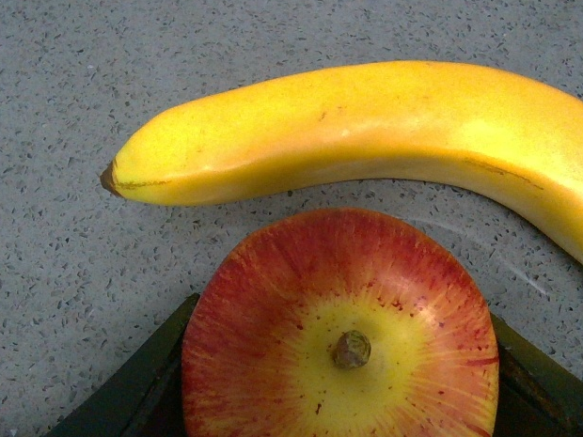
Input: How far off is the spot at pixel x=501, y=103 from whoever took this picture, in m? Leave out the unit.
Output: 0.116
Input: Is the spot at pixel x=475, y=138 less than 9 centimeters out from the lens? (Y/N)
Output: N
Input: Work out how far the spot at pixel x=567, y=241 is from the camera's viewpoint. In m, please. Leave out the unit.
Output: 0.124
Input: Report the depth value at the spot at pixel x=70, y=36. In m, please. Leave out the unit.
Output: 0.177
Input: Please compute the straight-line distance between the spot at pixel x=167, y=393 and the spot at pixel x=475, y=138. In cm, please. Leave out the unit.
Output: 10.8
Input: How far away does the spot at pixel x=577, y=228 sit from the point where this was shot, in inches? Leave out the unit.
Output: 4.6
